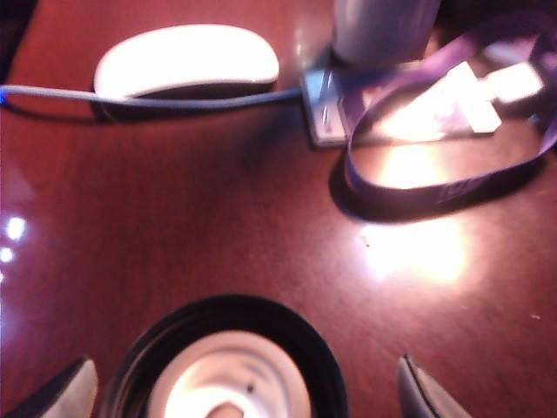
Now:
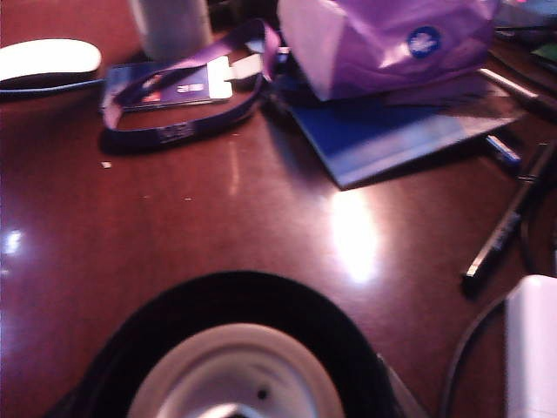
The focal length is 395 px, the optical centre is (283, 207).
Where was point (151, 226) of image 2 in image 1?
[501, 373]
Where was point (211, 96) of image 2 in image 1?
[473, 128]
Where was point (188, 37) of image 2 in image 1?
[416, 33]
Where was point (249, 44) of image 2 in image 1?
[492, 49]
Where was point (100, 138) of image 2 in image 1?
[329, 187]
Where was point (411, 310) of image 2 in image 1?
out of view
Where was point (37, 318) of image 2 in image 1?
out of view
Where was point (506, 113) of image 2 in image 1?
out of view
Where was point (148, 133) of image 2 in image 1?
[426, 191]
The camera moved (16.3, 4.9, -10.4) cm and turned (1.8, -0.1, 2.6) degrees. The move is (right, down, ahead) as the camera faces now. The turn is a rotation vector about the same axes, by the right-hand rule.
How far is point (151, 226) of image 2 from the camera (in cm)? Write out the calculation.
Same point in image 1: (501, 373)
Lens distortion: small
With the camera's turn undone = (501, 373) rotated by (-1.8, 0.1, -2.6) degrees = (513, 378)
Parallax in x = 513 − 151 = 362 px
Pixels from centre = 513 − 283 = 230 px
Depth = (focal length × move right − pixels from centre × move ahead) ÷ parallax = (395 × 16.3 − 230 × (-10.4)) ÷ 362 = (6438.5 − (-2392)) ÷ 362 = 8830.5 ÷ 362 = 24.4 cm
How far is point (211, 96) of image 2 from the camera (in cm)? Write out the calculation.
Same point in image 1: (473, 128)
Lens distortion: small
With the camera's turn undone = (473, 128) rotated by (-1.8, 0.1, -2.6) degrees = (469, 132)
Parallax in x = 469 − 211 = 258 px
Pixels from centre = 469 − 283 = 186 px
Depth = (focal length × move right − pixels from centre × move ahead) ÷ parallax = (395 × 16.3 − 186 × (-10.4)) ÷ 258 = (6438.5 − (-1934.4)) ÷ 258 = 8372.9 ÷ 258 = 32.5 cm
